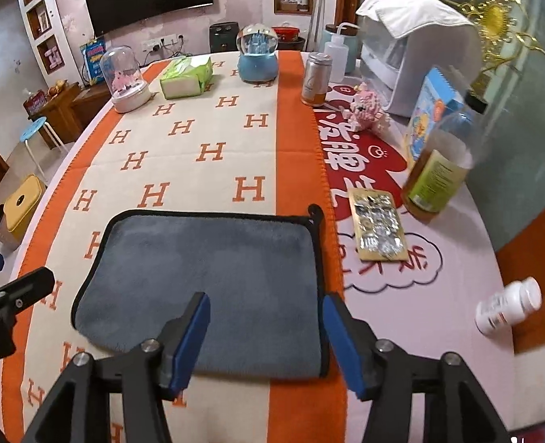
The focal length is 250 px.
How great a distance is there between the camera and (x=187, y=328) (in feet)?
0.29

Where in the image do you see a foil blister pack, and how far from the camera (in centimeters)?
[378,223], 31.1 centimeters

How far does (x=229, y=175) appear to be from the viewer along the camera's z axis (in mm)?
364

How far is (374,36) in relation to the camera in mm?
435

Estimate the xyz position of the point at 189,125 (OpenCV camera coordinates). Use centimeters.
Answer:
(-16.1, -19.1, 44.4)

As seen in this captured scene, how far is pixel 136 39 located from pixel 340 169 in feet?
7.35

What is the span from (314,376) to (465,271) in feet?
0.89

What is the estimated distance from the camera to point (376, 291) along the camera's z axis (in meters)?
0.27

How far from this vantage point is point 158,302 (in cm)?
24.1

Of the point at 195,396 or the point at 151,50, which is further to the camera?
the point at 151,50

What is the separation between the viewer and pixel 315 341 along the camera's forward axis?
21.3 cm

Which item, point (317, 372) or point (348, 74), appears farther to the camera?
point (348, 74)

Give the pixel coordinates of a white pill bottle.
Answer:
[508,306]

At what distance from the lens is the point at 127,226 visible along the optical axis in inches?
11.69

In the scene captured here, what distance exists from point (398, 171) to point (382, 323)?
26.0cm

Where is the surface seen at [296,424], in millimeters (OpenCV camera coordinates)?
(25, 202, 185)

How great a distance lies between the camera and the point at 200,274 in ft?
0.86

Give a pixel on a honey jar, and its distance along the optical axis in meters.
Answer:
[437,173], 0.254 meters

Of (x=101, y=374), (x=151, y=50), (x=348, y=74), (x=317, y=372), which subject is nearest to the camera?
(x=101, y=374)

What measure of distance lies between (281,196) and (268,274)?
122 mm
